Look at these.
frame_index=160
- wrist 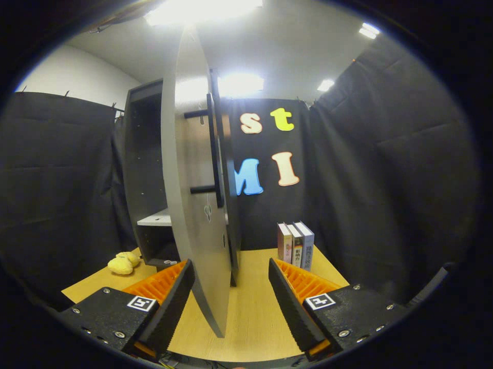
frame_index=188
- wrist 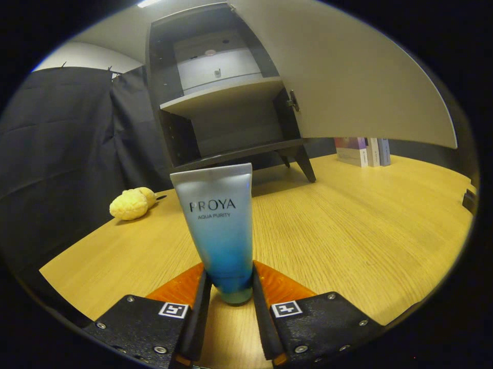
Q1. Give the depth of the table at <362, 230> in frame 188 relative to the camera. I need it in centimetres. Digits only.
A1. 18.1

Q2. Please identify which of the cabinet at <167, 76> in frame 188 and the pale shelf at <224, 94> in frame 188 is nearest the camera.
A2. pale shelf

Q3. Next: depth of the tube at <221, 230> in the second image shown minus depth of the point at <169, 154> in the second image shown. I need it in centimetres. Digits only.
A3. -26.9

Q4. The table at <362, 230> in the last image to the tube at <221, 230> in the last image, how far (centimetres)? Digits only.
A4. 19.8

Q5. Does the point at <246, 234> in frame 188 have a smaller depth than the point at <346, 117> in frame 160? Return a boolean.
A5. True

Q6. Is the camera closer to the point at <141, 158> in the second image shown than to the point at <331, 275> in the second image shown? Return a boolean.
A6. False

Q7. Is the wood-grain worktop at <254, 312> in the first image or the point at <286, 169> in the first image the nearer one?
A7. wood-grain worktop at <254, 312> in the first image

